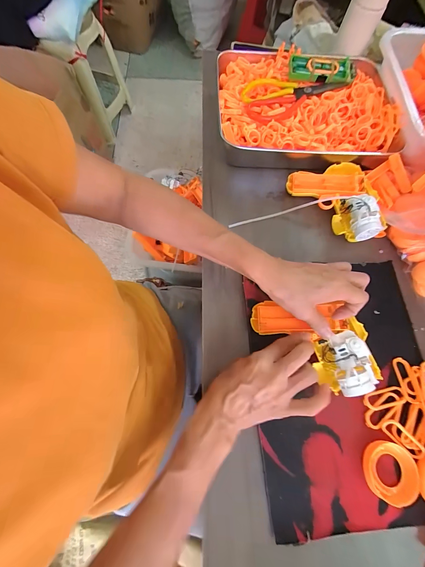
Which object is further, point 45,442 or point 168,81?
point 168,81

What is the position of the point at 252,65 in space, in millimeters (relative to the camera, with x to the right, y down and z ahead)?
(73, -404, 465)

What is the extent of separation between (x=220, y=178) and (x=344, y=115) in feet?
0.804

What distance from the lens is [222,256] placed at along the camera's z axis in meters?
0.281

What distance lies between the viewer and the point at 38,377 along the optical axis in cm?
15.3

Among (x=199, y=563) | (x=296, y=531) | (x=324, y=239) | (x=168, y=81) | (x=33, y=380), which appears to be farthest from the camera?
(x=168, y=81)

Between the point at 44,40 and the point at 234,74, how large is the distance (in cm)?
108.9

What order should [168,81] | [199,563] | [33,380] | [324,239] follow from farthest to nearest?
[168,81] > [199,563] > [324,239] > [33,380]

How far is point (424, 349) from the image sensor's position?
0.343m

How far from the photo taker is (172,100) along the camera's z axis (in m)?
1.621

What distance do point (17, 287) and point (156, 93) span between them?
6.373 ft

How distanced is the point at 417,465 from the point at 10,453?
0.393 meters

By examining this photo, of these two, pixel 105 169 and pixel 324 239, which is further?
pixel 324 239

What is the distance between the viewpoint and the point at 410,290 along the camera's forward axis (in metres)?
0.369

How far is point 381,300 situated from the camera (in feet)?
1.175

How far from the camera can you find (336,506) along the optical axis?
0.273 m

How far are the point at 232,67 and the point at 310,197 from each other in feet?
0.936

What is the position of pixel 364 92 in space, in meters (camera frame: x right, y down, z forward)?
(0.258, -0.325, 0.426)

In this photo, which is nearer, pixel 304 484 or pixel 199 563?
pixel 304 484

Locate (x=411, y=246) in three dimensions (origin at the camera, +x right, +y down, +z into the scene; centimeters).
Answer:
(28.9, -5.3, 36.3)

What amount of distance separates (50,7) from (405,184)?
1.414 meters

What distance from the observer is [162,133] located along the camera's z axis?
5.168 feet

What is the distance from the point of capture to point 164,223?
11.34 inches
